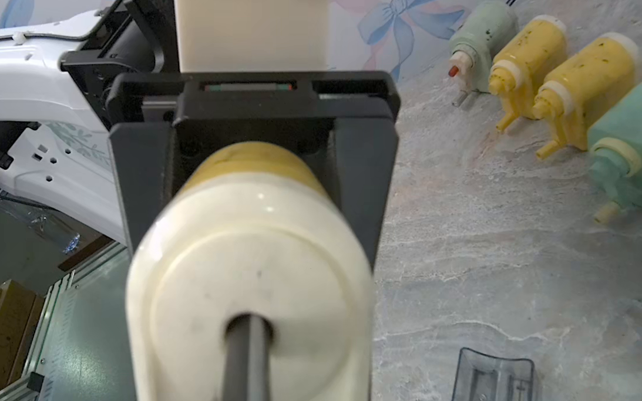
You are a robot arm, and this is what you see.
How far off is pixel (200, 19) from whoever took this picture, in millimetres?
Roughly 112 mm.
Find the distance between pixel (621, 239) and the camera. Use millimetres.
Roughly 385 mm.
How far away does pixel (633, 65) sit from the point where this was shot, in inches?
Roughly 16.0 in.
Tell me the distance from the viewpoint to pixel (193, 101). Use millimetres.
Roughly 119 mm.
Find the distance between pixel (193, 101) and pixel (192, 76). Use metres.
Roughly 0.014 m.
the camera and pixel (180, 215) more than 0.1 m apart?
No.
